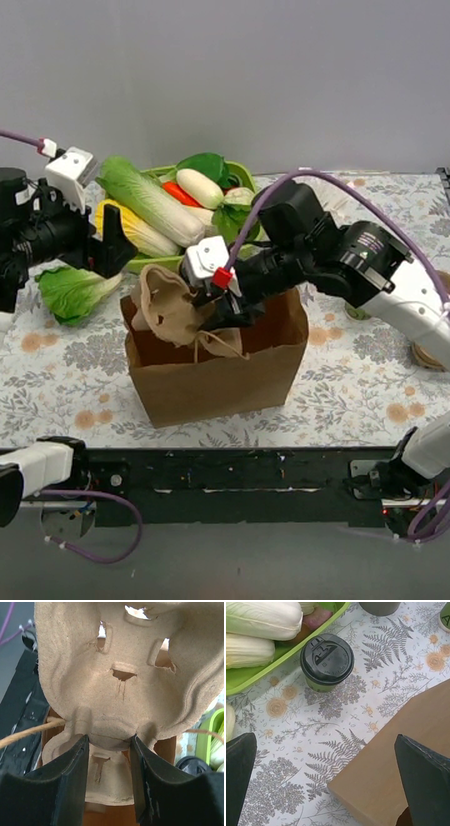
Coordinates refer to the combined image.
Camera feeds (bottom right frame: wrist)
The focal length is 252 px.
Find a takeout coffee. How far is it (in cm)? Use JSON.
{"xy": [326, 659], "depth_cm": 40.9}
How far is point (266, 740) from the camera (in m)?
0.485
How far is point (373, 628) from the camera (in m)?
0.564
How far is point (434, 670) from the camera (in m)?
0.561
